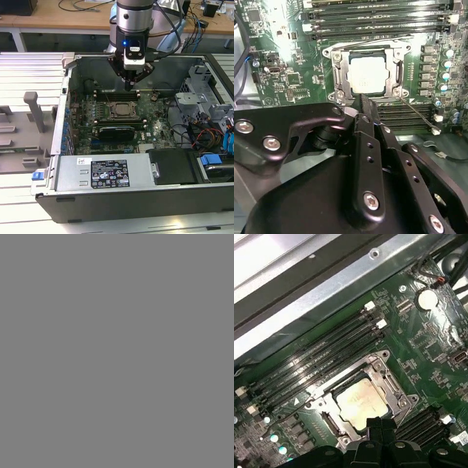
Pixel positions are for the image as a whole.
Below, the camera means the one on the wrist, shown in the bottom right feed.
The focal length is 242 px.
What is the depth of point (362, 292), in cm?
24.2
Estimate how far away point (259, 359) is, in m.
0.240
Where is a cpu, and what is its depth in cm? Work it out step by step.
Position in the image: (362, 400)
Edges: (343, 419), (378, 392)
Span in the image = sqrt((378 - 343)^2 + (419 - 392)^2) = 44 px
True span ≈ 4.5 cm
Distance = focal length * true span / span in the image = 242 * 4.5 / 44 = 24.8 cm
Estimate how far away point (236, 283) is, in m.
0.263
